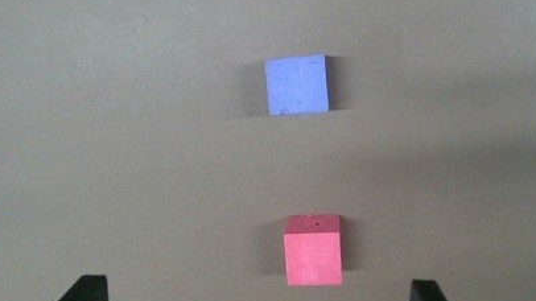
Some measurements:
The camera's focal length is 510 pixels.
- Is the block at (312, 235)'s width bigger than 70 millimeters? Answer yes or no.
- no
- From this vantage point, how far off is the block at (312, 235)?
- 551 millimeters
